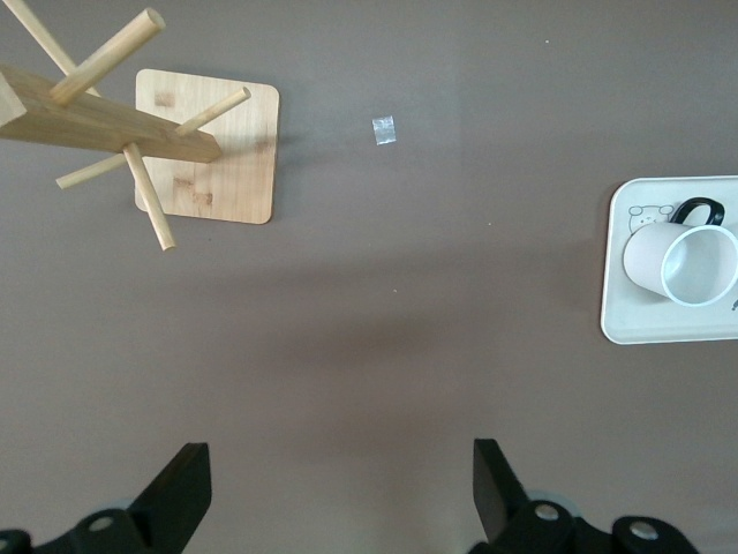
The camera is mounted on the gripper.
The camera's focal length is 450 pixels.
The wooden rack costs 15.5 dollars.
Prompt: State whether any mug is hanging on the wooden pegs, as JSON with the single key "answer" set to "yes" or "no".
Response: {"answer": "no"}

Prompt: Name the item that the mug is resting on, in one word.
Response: Tray

Prompt: What distance is point 203,450 from the camera at? Reply in plain English.
Response: Roughly 151 millimeters from the viewpoint.

Prompt: Is point 46,471 farther from the camera than point 288,29, or is it the other way around? Reply in plain English.
Response: The more distant is point 46,471.

Prompt: Quick one: depth of the cup at 688,262? Reply in plain English.
Response: Its depth is about 583 millimeters.

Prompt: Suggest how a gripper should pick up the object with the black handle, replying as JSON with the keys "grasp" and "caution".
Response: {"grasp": "close the fingers on the handle or pinch the rim", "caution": "grip gently, as it may be breakable"}

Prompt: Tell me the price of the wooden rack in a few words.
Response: 15.5 dollars

Prompt: Where along the depth axis is point 506,214, counting from the camera? Reply in plain English.
Response: 563 millimeters or so.

